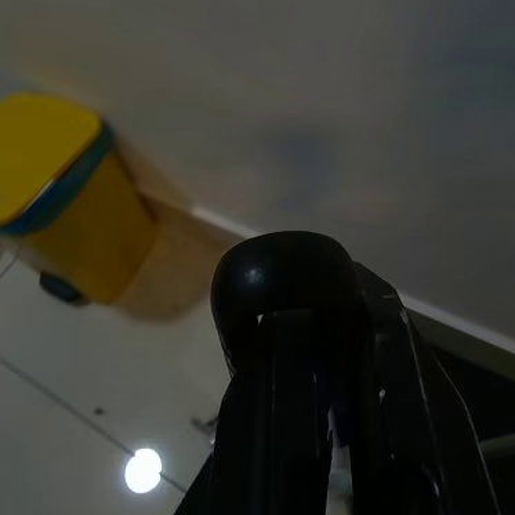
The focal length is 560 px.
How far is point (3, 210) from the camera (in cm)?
70.3
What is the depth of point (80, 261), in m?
0.814
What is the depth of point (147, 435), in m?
0.791
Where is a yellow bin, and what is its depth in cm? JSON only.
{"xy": [98, 234], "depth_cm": 81.6}
